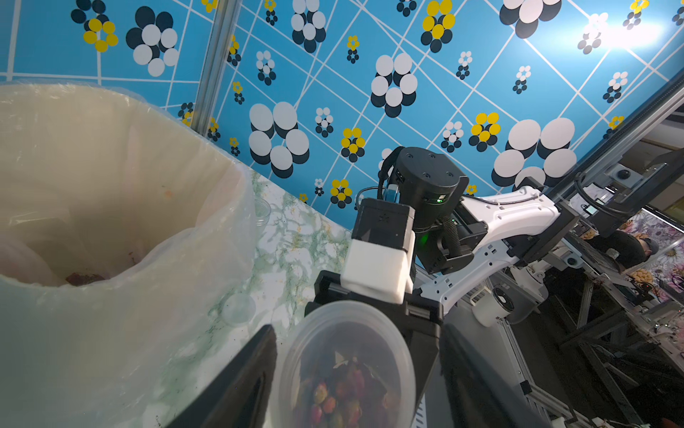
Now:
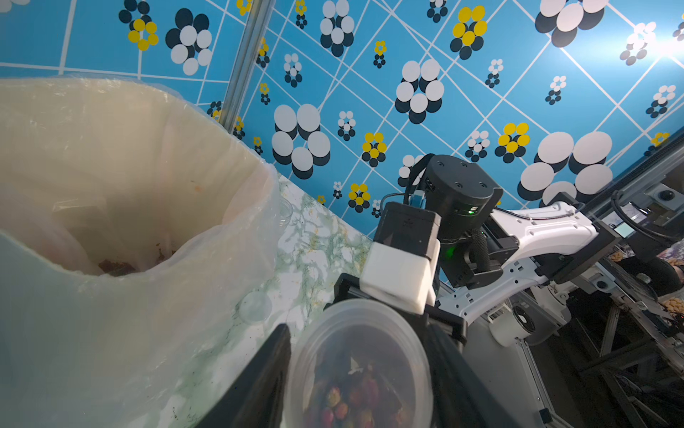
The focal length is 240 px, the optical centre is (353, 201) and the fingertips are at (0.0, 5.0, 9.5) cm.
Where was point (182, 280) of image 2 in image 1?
[151, 285]
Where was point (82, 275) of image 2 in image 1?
[40, 287]
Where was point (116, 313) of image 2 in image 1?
[81, 323]
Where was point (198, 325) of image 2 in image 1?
[173, 329]
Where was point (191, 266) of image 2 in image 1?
[160, 270]
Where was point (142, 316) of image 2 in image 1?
[110, 323]
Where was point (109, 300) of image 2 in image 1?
[73, 310]
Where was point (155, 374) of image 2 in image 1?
[129, 381]
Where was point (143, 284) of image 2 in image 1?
[109, 292]
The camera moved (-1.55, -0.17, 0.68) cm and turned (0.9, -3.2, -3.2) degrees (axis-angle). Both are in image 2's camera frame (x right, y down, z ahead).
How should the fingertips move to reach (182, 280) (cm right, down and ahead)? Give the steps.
In image 1: (151, 285)
Lens distortion: small
Without the rotation = (151, 285) rotated by (-0.9, 3.2, 3.2) degrees = (168, 275)
Shift in x = 168 - 182 = -14 px
Pixels from centre = 168 - 353 = -185 px
Depth = (focal length * move right - pixels from centre * move ahead) / shift = (240 * (-1.55) - (-185) * 0.68) / (-14) = (-372 - (-125.8)) / (-14) = -246.2 / (-14) = 17.6 cm
Right of the camera ~ -12.6 cm
Down from the camera ~ 5.5 cm
Offset = (right, down, depth) - fingertips = (-12.6, 5.5, 17.6) - (0.0, 5.0, 9.5) = (-12.6, 0.5, 8.1) cm
Would closing now pinch that exact spot? no
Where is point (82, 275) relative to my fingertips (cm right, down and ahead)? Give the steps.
In image 1: (40, 287)
Lens distortion: small, but non-square pixels can throw off triangulation
Depth by eye ~ 13.8 cm
Right of the camera ~ -15.7 cm
Down from the camera ~ 4.0 cm
Offset = (right, down, depth) - fingertips = (-15.7, 4.0, 13.8) - (0.0, 5.0, 9.5) = (-15.7, -1.0, 4.3) cm
Would closing now pinch that exact spot? no
